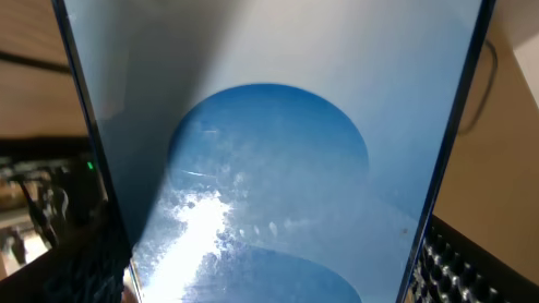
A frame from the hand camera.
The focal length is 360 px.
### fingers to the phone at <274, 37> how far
It's 0.056 m.

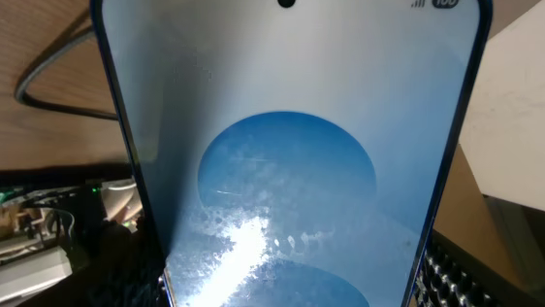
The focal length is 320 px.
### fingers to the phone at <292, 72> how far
It's 0.056 m.

